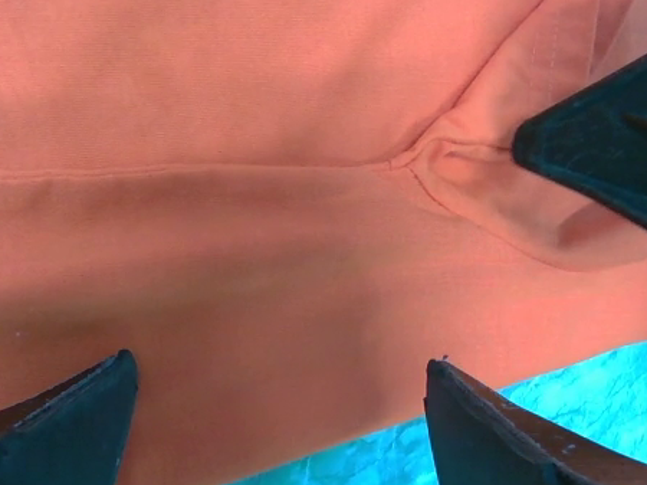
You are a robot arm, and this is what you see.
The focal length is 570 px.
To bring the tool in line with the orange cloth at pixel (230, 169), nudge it left.
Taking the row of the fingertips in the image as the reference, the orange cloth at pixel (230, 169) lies above it.
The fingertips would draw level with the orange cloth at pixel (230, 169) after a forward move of 4.9 centimetres.
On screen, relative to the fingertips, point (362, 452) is lower.
